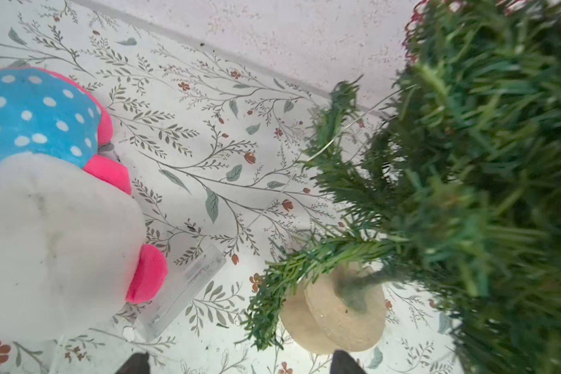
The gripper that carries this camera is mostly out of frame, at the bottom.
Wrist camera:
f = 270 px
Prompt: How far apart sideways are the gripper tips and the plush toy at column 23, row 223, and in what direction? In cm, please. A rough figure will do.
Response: 12 to the left

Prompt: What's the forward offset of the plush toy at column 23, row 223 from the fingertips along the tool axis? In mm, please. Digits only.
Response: 71

